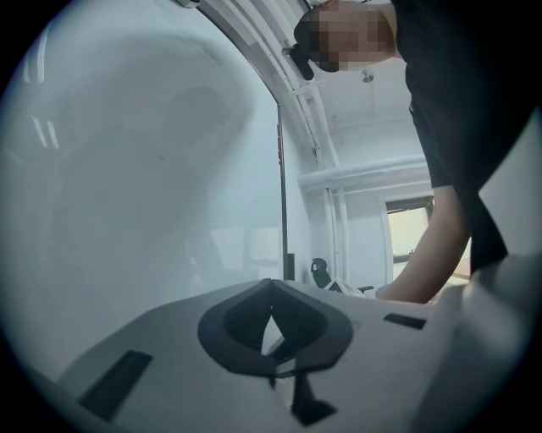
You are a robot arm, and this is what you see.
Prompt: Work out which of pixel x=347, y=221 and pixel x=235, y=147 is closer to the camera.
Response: Pixel x=235, y=147.

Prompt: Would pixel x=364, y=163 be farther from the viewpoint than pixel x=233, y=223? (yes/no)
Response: Yes.

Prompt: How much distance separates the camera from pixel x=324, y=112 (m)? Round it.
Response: About 1.3 m.

